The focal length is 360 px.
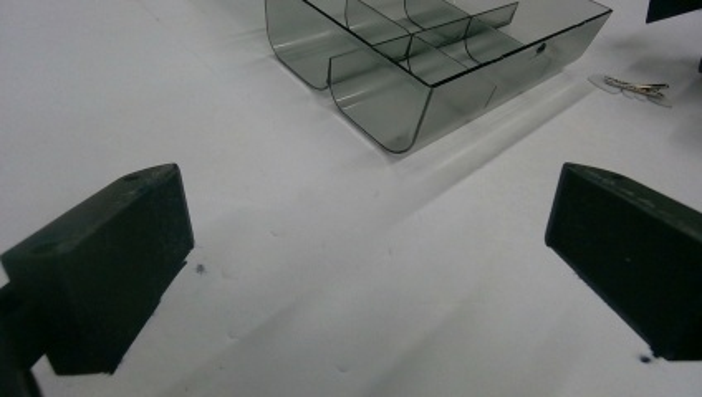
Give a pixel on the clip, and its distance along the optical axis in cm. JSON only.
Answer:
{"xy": [636, 88], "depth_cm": 25.8}

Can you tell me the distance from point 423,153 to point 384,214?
0.05 metres

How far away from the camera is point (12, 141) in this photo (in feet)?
0.49

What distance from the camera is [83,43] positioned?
0.20 metres

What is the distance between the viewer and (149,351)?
108 mm

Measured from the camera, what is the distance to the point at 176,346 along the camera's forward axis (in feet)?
0.36

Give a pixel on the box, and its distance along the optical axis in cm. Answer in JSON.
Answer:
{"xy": [431, 50], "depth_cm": 23.3}

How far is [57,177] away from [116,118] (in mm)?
40

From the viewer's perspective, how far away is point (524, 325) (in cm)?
13.3

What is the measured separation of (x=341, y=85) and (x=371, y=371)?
13.2 cm

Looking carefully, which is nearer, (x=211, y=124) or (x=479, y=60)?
(x=211, y=124)

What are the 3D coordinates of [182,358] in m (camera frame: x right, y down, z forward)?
(-0.051, 0.049, 0.109)

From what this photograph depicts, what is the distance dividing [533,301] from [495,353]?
29 mm

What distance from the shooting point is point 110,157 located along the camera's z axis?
15.3 cm

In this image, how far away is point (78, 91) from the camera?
176 millimetres

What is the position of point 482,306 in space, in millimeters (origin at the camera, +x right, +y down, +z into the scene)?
(49, 41, 135)

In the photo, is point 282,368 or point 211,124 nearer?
point 282,368

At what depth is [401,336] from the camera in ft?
0.41

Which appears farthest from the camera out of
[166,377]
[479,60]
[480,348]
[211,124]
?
[479,60]
